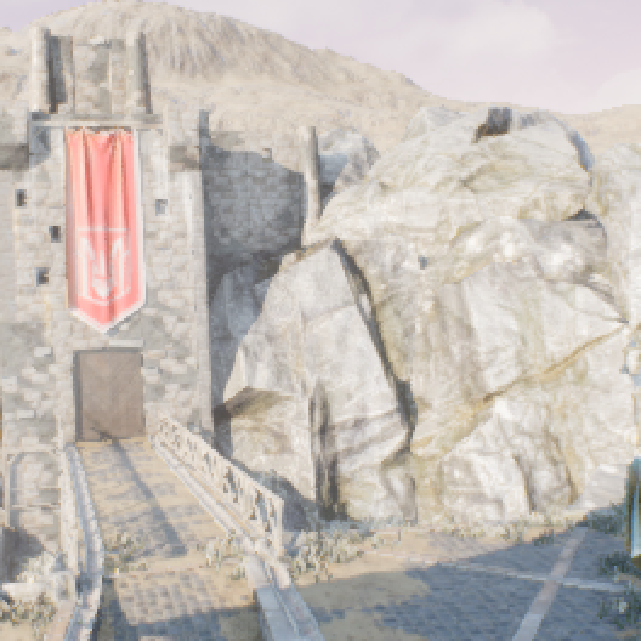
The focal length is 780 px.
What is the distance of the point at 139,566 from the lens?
16284 mm

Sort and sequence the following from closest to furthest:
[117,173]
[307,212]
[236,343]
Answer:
[117,173]
[236,343]
[307,212]

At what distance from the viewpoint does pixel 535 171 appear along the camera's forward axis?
37.8 metres

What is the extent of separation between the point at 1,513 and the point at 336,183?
22.4 metres

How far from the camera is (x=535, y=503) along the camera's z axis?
1142 inches

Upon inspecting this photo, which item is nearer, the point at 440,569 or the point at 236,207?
the point at 440,569

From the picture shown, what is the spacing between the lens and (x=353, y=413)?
34378 mm

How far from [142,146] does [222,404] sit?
39.9ft

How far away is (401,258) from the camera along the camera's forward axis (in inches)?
1470

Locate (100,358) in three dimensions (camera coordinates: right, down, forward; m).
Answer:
(-9.74, 1.59, 33.27)

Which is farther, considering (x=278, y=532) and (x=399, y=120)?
(x=399, y=120)

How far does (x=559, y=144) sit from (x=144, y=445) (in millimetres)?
24343

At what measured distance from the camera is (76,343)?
3273cm

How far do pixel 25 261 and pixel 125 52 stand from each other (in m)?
13.3

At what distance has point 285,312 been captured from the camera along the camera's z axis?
36852 mm

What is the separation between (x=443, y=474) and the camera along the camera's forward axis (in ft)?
105

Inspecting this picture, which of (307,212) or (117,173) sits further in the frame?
(307,212)

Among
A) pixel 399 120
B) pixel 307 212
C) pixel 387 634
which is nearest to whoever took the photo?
pixel 387 634

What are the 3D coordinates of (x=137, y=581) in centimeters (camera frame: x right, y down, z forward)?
(-379, 527, 1572)

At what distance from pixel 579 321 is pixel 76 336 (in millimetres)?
20308

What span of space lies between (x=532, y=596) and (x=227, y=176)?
27646mm

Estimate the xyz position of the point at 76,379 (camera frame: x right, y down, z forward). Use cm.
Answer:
(-1071, 253, 3292)

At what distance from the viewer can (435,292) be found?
3552 cm
